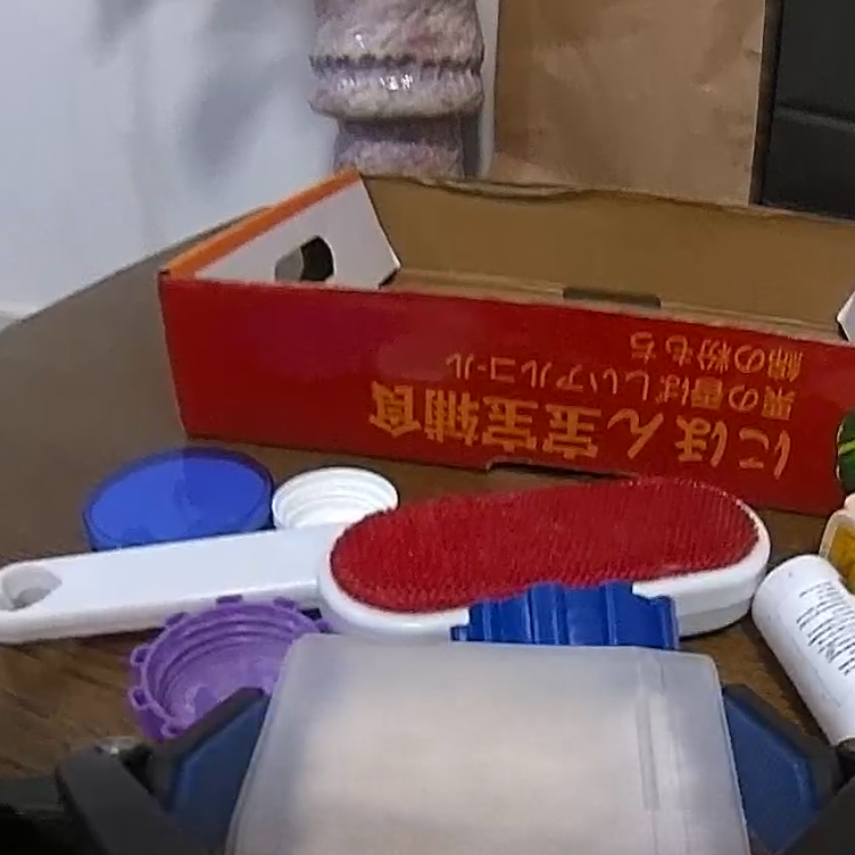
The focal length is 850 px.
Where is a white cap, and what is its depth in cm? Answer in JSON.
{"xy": [334, 497], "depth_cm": 27.2}
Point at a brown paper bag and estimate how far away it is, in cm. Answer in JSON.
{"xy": [630, 46], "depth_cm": 53.3}
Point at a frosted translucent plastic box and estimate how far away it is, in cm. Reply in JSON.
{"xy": [494, 773], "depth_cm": 11.0}
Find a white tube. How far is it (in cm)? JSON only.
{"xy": [846, 648], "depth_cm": 20.2}
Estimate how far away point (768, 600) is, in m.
0.225
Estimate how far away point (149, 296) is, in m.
0.501
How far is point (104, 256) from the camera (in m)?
0.856
